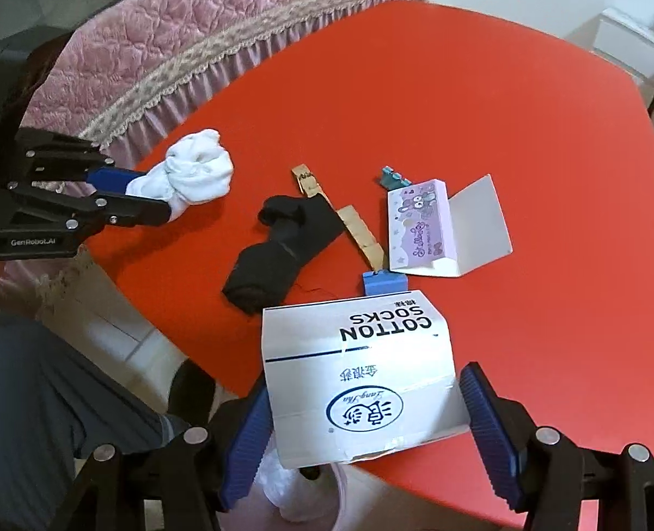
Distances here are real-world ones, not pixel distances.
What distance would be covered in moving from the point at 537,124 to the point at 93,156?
38.9cm

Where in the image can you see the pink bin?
(336,511)

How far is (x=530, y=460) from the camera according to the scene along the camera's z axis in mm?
62

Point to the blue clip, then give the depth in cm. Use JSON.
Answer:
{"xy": [382, 282], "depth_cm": 19.3}

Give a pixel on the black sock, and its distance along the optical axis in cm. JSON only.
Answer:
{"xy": [282, 249], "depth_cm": 19.0}

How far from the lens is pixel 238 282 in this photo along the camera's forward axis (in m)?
0.179

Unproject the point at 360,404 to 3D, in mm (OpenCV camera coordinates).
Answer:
(10, 45, 101)

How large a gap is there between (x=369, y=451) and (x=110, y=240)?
287mm

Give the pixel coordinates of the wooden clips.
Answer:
[347, 217]

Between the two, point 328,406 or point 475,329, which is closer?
point 328,406

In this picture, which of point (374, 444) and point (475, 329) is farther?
point (475, 329)

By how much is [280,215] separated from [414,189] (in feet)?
0.295

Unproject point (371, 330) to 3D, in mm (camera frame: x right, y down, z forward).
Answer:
(15, 22, 111)

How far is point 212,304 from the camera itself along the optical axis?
0.213 meters

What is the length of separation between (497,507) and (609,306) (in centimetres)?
15.2

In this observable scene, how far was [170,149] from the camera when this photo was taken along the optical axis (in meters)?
0.184

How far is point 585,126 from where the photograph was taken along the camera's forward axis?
26.5 cm

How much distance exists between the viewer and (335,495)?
486 mm

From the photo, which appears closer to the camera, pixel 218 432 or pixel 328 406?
pixel 218 432

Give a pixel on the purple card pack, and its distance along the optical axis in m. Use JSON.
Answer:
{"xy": [417, 230], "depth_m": 0.198}

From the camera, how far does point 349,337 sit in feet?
0.356

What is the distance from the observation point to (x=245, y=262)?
18.5cm
